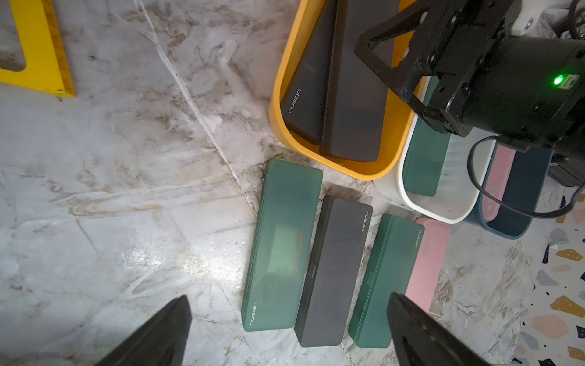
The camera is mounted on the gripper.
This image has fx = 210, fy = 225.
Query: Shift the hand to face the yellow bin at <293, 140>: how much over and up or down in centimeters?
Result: 0.4 to the right, then 4.0 up
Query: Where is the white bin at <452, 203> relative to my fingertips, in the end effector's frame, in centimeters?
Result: 25.0 to the right, then 7.1 down, then 20.9 forward
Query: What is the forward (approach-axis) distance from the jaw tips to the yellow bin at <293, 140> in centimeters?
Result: 13.1
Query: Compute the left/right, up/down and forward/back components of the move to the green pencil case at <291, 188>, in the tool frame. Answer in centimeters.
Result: 0.3 to the right, then 2.1 down, then 15.8 forward
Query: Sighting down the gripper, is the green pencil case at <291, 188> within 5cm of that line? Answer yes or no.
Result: yes
